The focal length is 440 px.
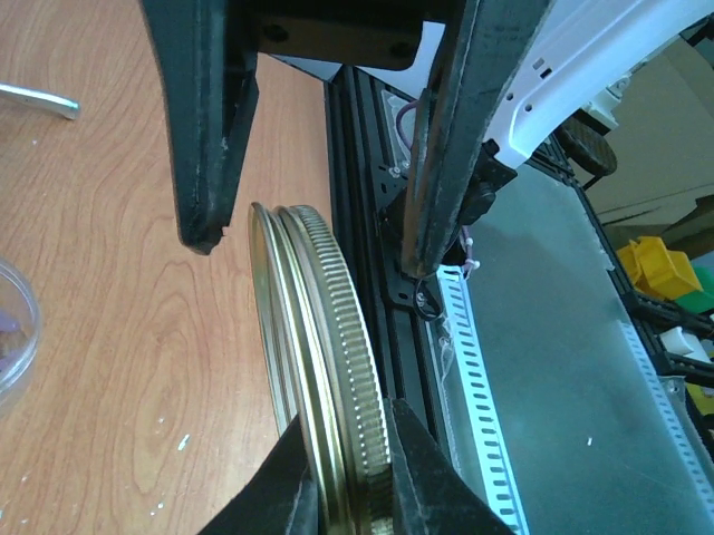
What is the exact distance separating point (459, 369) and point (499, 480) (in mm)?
102

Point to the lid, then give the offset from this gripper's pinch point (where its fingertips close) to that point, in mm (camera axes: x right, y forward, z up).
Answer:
(317, 356), offset (-6, -27, 21)

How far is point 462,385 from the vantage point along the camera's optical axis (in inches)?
16.43

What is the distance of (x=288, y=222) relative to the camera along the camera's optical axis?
3.43 inches

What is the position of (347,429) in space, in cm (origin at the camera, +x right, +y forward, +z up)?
(-0.1, 6.4, -2.3)

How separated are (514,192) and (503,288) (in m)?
0.246

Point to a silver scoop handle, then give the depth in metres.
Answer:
[39,100], 0.334 metres

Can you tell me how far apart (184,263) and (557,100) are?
0.311m

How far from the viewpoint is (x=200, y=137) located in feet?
0.289

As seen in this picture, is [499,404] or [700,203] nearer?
[499,404]

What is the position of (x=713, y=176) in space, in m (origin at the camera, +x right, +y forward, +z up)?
(1.605, 1.920, 0.415)

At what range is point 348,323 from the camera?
0.071m

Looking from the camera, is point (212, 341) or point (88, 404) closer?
point (88, 404)

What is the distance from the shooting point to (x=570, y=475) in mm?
429

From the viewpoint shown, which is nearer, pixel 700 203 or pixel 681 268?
pixel 681 268

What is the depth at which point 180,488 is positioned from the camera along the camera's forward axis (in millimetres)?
251

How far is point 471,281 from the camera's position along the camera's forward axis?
1.703 ft

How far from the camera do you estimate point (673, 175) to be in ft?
6.654

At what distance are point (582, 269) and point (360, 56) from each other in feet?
2.220
